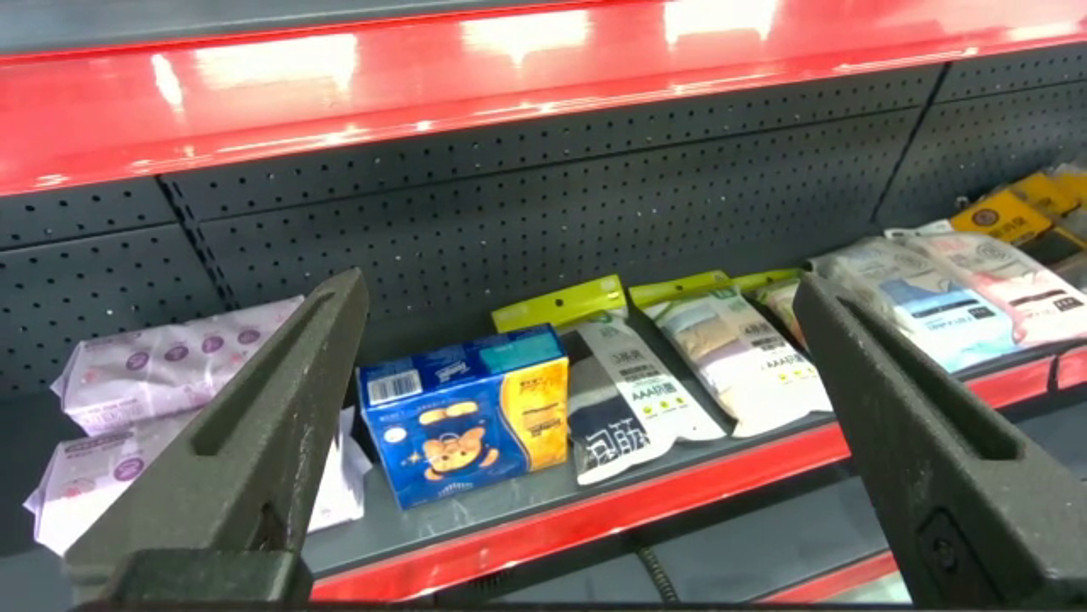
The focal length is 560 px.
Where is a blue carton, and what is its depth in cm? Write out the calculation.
Position in the image: (462, 417)
Edge pixels: (373, 441), (568, 388)
Size in the image = sqrt((568 - 373)^2 + (441 - 388)^2) = 202 px
Actual size ≈ 15.9 cm
Depth = focal length * actual size / size in the image = 560 * 15.9 / 202 = 44.1 cm
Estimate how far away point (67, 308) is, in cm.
54.4
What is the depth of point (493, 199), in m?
0.606
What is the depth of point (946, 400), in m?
0.090
